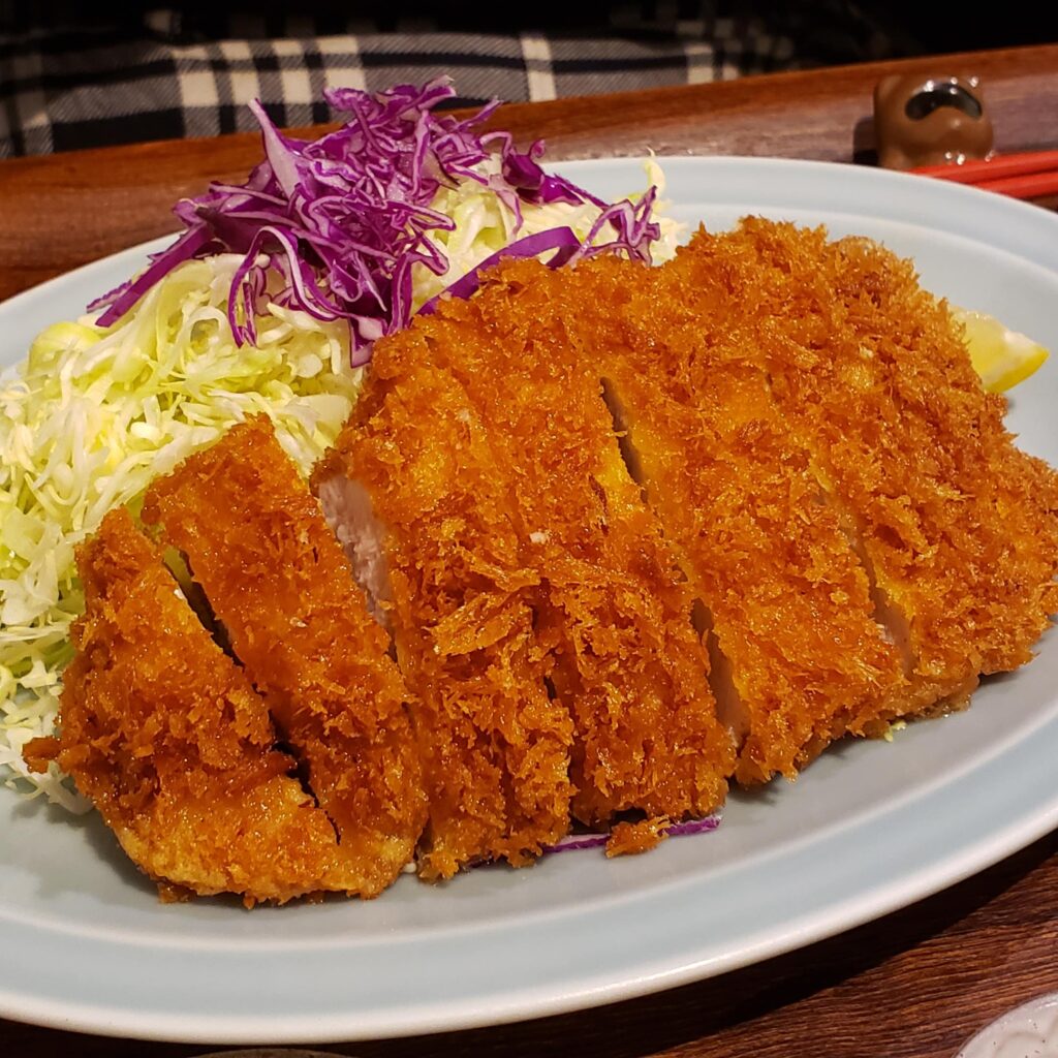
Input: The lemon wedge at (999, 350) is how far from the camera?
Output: 0.35 m.
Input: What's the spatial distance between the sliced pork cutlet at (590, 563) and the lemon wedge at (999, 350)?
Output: 0.13 m.
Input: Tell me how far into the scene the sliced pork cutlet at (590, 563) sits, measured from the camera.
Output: 0.29 m.
